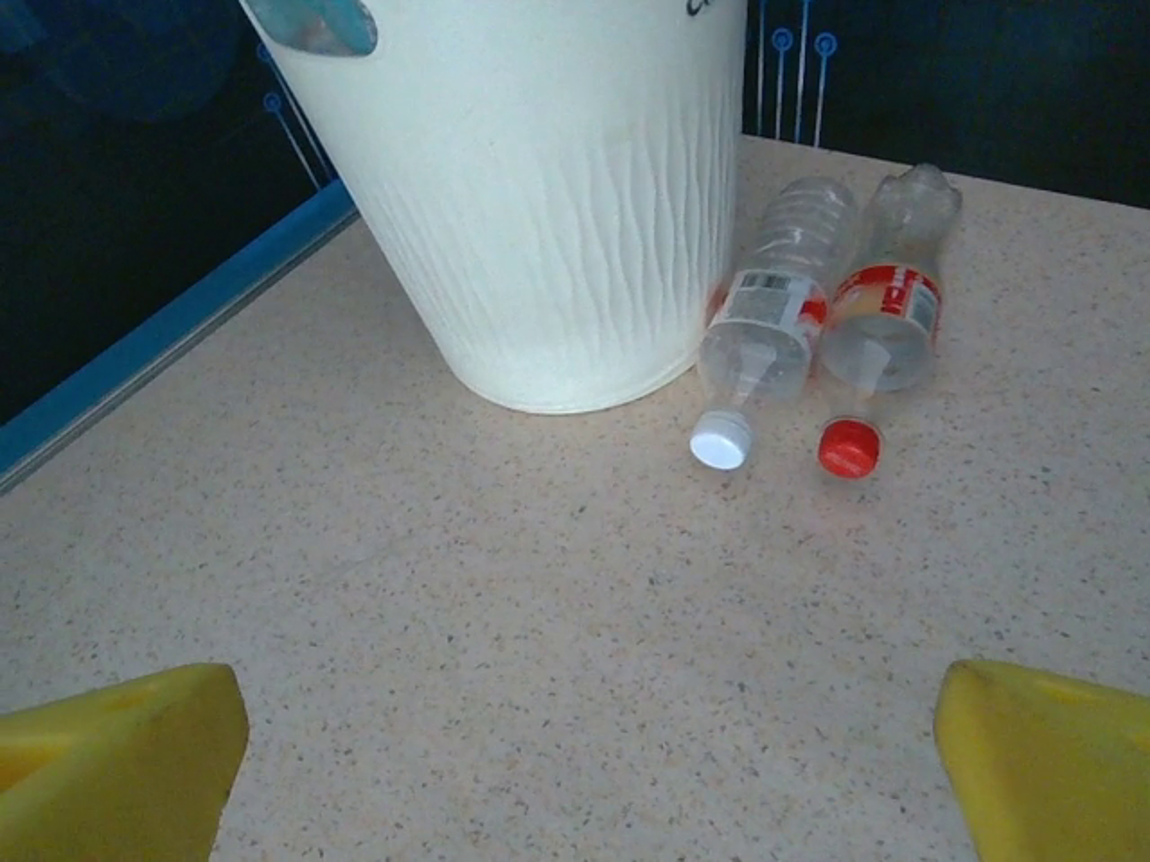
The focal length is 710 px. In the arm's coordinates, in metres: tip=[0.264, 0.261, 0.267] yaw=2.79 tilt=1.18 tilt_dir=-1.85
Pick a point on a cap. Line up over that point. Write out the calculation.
Cap: pixel (852, 444)
Spot straight below the gripper: below the image
Gap right in the image ≈ 0.105 m
Gap up in the image ≈ 0.199 m
Image right, in the arm's axes = (cos(yaw), sin(yaw)) = (cos(2.79), sin(2.79)) = (-0.939, 0.344)
Image up, in the arm's axes = (-sin(yaw), cos(yaw)) = (-0.344, -0.939)
Move = gap right × image right + gap up × image up = 0.105 × (-0.939, 0.344) + 0.199 × (-0.344, -0.939) = (-0.167, -0.151) m
New position = tip + move = (0.264, 0.261) + (-0.167, -0.151) = (0.097, 0.110) m
Distance to move = √((-0.167)² + (-0.151)²) = 0.225 m
Lined up before moving (within 0.02 m)? 0.225 ≥ 0.02, so no
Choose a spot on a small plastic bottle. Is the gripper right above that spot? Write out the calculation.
Small plastic bottle: pixel (757, 351)
Spot straight below the gripper: below the image
Gap right in the image ≈ 0.067 m
Gap up in the image ≈ 0.264 m
Image right, in the arm's axes = (cos(yaw), sin(yaw)) = (cos(2.79), sin(2.79)) = (-0.939, 0.344)
Image up, in the arm's axes = (-sin(yaw), cos(yaw)) = (-0.344, -0.939)
Move = gap right × image right + gap up × image up = 0.067 × (-0.939, 0.344) + 0.264 × (-0.344, -0.939) = (-0.154, -0.225) m
New position = tip + move = (0.264, 0.261) + (-0.154, -0.225) = (0.110, 0.036) m
Distance to move = √((-0.154)² + (-0.225)²) = 0.273 m
Lined up (within 0.02 m)? 0.273 ≥ 0.02, so no
